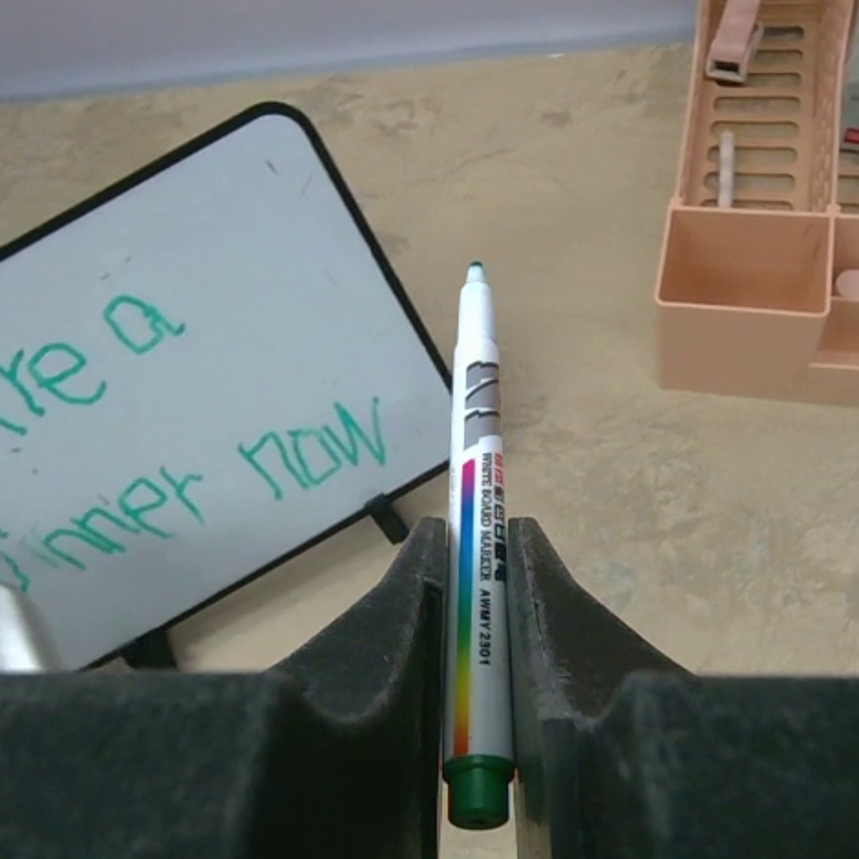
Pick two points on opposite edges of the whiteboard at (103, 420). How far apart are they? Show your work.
Physical size ≈ 20.6 cm
Edge pixels: (7, 248), (205, 602)
Size in the image = √((205 − 7)² + (602 − 248)²) = 406 px
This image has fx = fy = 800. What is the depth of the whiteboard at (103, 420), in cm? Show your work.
Depth = focal length × physical size ÷ size in the image = 800 × 20.6 ÷ 406 = 40.6 cm
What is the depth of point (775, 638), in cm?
40.7
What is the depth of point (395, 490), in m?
0.45
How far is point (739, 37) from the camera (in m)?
0.53
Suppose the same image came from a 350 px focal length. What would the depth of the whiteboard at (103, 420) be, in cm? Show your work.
Depth = focal length × physical size ÷ size in the image = 350 × 20.6 ÷ 406 = 17.8 cm
